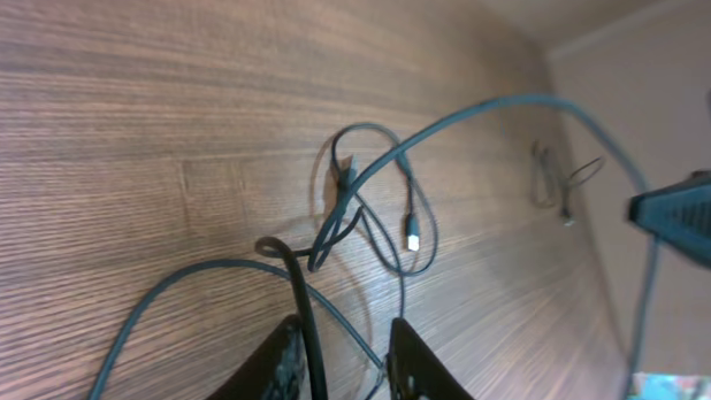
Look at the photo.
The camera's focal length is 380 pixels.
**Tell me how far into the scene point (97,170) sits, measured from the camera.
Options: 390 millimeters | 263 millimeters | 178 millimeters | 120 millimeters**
178 millimeters

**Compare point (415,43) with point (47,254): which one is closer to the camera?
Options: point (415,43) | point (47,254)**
point (47,254)

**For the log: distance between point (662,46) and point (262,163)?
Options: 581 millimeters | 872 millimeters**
872 millimeters

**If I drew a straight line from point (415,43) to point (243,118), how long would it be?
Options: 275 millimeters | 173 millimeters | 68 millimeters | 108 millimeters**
275 millimeters

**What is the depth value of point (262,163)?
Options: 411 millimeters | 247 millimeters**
247 millimeters

